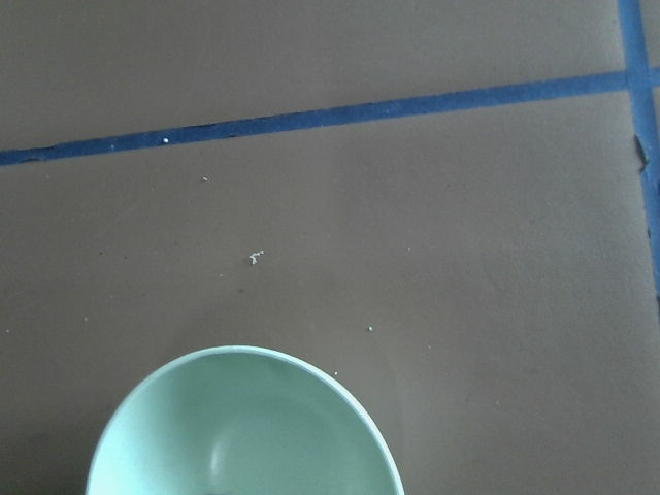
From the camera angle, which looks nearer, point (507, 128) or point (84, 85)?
point (507, 128)

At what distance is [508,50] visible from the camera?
24.7 centimetres

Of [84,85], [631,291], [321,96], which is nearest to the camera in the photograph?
[631,291]

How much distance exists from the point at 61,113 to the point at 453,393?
0.28 meters

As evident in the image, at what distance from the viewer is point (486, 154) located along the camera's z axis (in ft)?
0.80

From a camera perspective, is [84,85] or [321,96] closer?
[321,96]

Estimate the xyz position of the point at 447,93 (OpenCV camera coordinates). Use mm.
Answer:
(61, -80, 251)

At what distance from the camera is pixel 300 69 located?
0.27 m

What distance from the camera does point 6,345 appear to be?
0.939 feet

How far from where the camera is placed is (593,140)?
0.768ft

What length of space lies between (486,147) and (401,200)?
0.05 metres

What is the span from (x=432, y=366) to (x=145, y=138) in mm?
208

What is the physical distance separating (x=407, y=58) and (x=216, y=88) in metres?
0.11

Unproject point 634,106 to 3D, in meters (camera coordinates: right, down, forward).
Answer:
(0.148, -0.068, 0.232)

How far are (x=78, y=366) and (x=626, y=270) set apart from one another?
296 mm

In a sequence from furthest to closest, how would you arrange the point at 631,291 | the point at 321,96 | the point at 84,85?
the point at 84,85
the point at 321,96
the point at 631,291

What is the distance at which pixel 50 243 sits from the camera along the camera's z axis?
0.946ft

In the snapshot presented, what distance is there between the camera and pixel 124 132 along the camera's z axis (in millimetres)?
287

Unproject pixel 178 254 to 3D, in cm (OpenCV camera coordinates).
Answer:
(-8.7, 0.5, 27.1)

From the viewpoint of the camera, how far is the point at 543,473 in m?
0.22

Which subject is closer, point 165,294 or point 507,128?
point 507,128

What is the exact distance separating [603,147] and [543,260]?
0.06 metres

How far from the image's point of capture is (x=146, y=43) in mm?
291
